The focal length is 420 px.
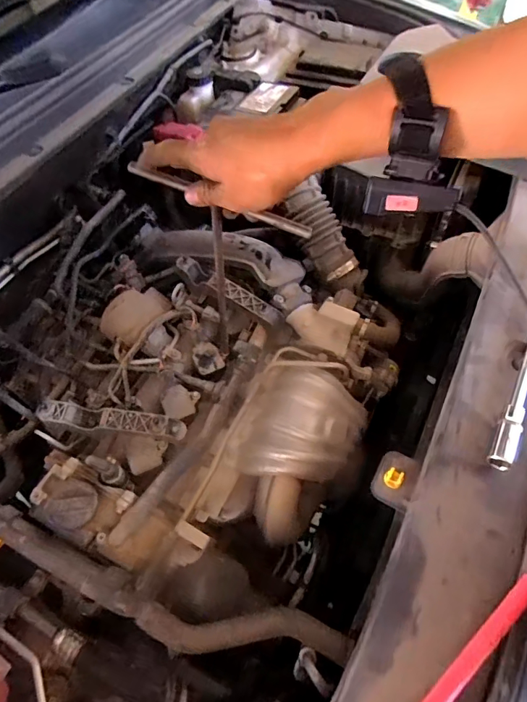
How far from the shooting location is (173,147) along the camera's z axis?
1.187ft

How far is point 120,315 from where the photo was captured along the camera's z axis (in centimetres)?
62.9

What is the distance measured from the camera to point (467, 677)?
1.031ft

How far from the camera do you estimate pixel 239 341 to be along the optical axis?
652 mm

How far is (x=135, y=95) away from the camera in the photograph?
0.72 meters

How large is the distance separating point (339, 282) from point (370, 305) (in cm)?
6.7

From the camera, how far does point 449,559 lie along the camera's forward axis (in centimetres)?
36.7

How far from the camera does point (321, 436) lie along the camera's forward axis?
583 millimetres

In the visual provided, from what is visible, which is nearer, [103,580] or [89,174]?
[103,580]

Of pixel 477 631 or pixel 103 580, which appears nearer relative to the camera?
pixel 477 631

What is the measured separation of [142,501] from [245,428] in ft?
0.57

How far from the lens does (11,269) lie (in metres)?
0.76

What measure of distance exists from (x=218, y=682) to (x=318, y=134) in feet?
2.31

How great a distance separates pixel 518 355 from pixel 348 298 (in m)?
0.25

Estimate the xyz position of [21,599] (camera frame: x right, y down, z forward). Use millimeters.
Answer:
(-282, 289, 490)

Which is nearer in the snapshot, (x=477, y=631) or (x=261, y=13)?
(x=477, y=631)

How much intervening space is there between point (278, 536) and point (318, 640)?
15.2 centimetres

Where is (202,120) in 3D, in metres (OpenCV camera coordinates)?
(-0.116, -0.437, 0.798)

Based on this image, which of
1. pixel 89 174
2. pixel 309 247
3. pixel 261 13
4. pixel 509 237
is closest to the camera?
pixel 509 237

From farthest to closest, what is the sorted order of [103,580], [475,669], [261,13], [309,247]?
[261,13], [309,247], [103,580], [475,669]

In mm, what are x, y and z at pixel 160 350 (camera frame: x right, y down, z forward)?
(-160, -1, 652)

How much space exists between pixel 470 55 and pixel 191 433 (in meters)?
0.53

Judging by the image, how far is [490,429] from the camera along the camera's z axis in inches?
16.52
